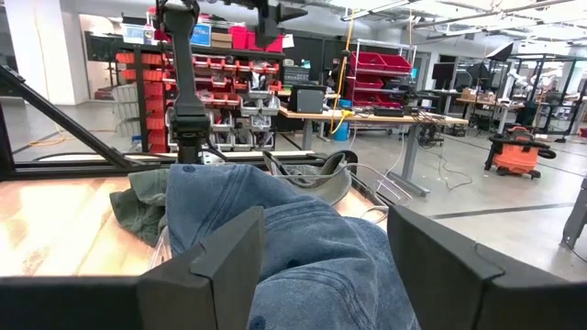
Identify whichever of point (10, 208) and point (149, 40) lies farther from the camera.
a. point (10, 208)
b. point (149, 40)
b
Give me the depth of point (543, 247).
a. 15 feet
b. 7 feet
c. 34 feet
b
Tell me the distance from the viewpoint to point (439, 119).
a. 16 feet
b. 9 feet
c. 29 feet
b
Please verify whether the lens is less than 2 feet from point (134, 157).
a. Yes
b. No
b
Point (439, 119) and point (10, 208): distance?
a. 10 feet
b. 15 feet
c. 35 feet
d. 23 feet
a
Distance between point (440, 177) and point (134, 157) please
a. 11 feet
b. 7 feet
a
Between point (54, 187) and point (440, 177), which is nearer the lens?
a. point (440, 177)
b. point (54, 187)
b
